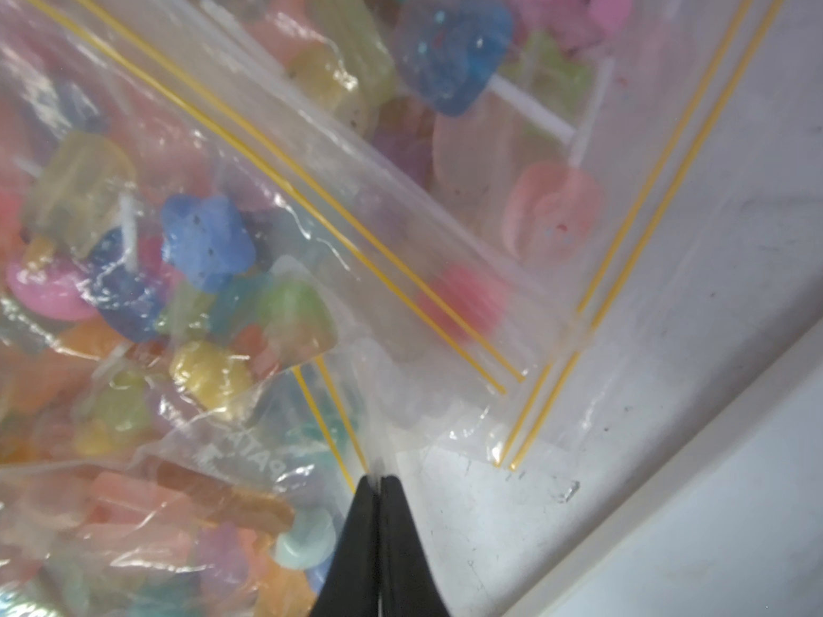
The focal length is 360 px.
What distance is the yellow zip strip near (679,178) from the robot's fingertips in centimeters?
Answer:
10.4
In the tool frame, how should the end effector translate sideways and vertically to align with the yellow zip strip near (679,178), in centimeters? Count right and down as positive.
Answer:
(7.0, -7.3)
